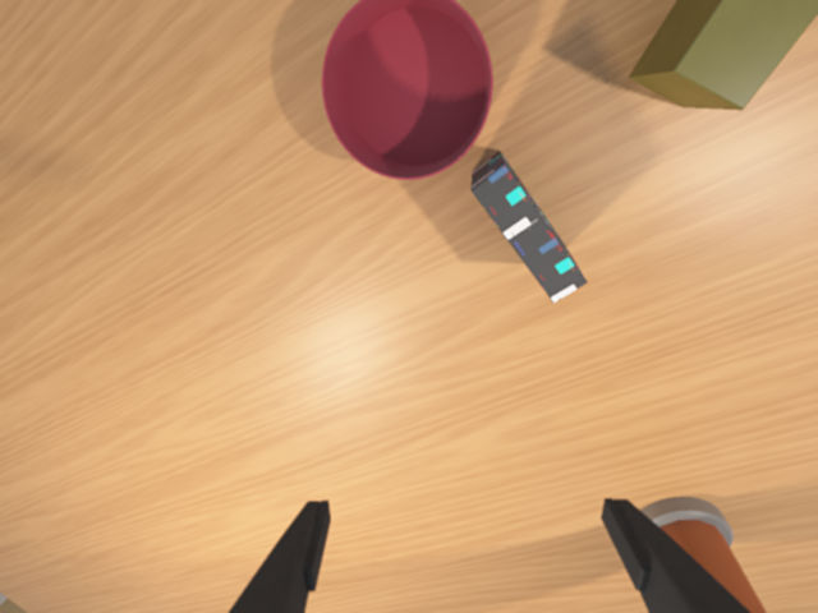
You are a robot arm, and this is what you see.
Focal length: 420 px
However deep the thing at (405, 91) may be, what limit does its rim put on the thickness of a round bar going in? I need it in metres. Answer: 0.106 m
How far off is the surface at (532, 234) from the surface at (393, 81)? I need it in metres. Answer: 0.154 m
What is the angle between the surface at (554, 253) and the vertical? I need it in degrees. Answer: 90 deg
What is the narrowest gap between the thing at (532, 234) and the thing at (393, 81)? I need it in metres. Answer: 0.017 m
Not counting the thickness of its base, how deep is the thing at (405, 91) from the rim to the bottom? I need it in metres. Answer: 0.048 m
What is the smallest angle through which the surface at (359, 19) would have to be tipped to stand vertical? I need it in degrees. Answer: 2 deg
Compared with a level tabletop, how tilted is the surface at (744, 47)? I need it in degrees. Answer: 0 deg
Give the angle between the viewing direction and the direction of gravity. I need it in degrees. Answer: 28 deg
